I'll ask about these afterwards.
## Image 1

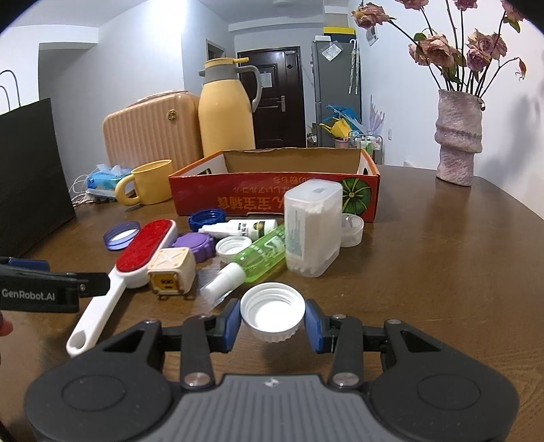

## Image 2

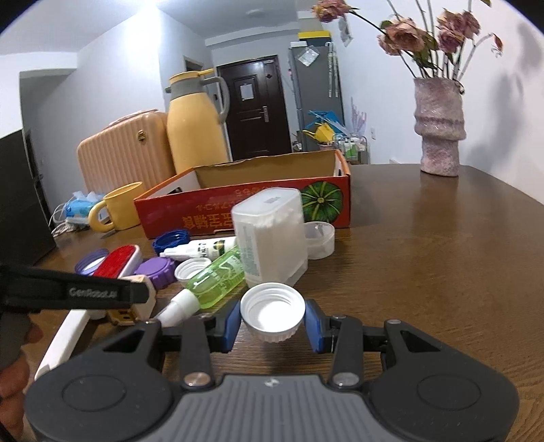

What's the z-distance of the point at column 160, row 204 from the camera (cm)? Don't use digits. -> thirty-five centimetres
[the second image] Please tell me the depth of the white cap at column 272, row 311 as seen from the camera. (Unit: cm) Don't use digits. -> fourteen centimetres
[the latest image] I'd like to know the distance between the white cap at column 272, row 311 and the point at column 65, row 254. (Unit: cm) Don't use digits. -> fifty-two centimetres
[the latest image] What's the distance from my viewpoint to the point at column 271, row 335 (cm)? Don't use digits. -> thirteen centimetres
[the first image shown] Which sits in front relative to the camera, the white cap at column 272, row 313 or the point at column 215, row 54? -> the white cap at column 272, row 313
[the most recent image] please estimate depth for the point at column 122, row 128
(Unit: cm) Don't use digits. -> fifty-two centimetres
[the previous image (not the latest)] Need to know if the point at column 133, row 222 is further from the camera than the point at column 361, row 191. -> yes
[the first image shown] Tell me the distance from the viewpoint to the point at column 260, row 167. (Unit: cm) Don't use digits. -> fifty-seven centimetres
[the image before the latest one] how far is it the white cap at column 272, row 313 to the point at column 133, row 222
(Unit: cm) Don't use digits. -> thirty-four centimetres
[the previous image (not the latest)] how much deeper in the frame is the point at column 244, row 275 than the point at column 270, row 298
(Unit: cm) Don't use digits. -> nine centimetres
